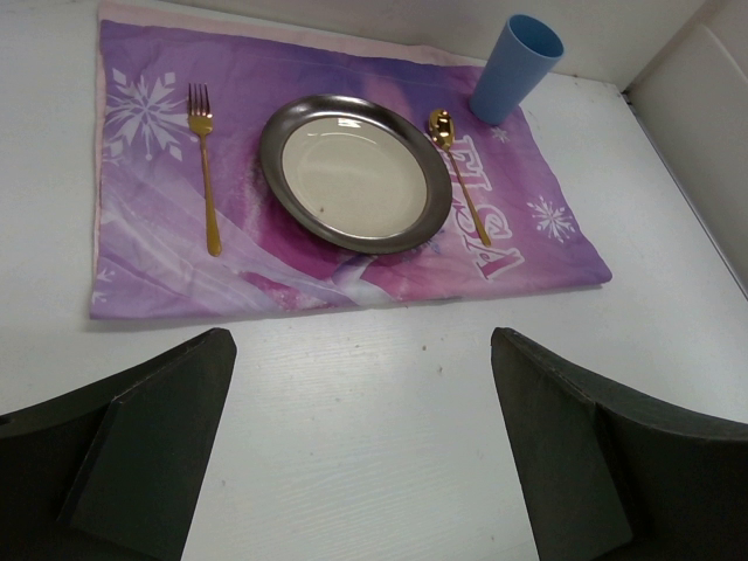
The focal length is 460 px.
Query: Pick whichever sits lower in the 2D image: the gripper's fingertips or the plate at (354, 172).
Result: the gripper's fingertips
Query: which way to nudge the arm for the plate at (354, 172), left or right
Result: left
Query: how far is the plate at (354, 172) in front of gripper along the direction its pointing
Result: 35.3 cm
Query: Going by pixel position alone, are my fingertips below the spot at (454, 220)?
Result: yes
